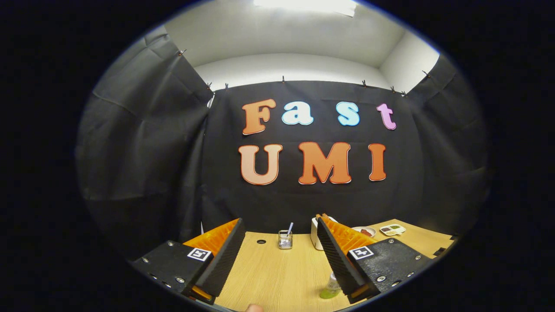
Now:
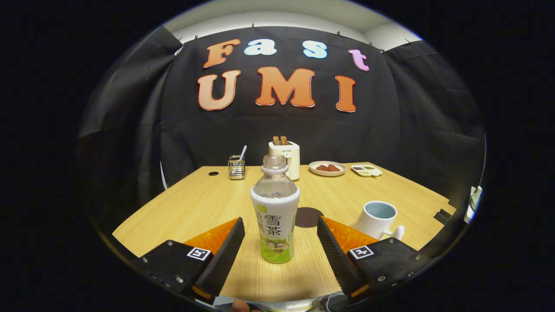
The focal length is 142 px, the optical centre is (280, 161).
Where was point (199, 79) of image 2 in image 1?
[240, 149]
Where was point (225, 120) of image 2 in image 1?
[270, 195]
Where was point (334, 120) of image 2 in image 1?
[367, 190]
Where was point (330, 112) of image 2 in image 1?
[364, 183]
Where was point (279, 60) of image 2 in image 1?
[317, 132]
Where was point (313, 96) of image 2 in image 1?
[349, 171]
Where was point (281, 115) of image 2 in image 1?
[322, 192]
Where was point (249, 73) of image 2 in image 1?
[290, 149]
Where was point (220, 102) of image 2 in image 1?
[264, 177]
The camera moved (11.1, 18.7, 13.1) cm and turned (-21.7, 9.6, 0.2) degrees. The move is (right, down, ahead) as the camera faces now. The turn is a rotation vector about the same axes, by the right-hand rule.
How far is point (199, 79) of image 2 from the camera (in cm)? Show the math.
In image 1: (240, 149)
Lens distortion: too large to triangulate
Depth ≈ 67.7 cm
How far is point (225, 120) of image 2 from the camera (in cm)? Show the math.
In image 1: (270, 195)
Lens distortion: too large to triangulate
Depth ≈ 76.6 cm
